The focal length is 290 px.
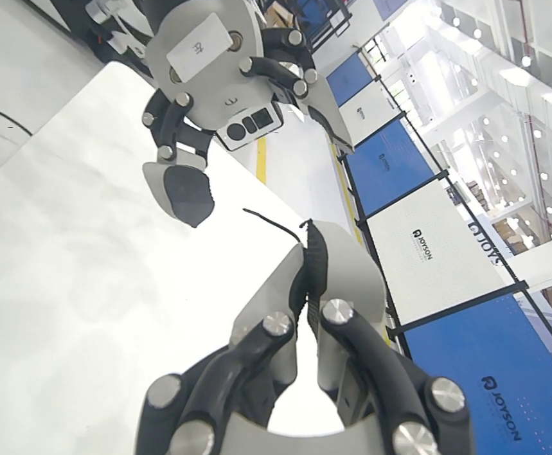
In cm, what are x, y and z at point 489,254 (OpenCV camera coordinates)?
(149.1, 18.7, 174.1)

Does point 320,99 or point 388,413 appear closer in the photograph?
point 388,413

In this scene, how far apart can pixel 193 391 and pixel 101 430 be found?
0.244 meters

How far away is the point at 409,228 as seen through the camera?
223.0 cm

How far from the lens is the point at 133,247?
1.127ft

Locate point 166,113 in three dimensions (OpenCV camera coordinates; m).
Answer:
(-0.066, -0.072, 0.203)

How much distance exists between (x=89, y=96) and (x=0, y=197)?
0.180 meters

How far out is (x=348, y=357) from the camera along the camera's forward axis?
0.245 ft

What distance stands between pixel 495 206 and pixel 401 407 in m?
5.849

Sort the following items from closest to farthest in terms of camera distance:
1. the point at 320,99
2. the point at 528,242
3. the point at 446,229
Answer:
the point at 320,99
the point at 446,229
the point at 528,242

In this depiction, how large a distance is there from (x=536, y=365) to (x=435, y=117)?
460.1 centimetres

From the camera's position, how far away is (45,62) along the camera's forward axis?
122.2 centimetres

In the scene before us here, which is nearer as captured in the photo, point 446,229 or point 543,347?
point 543,347

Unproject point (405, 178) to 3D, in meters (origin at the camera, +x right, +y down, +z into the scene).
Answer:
(1.227, -0.451, 2.535)

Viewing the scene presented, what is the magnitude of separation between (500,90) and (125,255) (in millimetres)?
5234

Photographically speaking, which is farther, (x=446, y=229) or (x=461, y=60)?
(x=461, y=60)

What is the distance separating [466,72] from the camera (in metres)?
4.290

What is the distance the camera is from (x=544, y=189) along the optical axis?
391.8cm

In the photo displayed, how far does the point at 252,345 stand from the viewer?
7.8cm

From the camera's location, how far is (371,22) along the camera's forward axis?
366.2 cm

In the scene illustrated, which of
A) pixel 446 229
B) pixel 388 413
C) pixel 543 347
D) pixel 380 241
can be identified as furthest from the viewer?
pixel 380 241

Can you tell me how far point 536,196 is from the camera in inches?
157.74

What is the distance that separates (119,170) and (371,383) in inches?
15.33
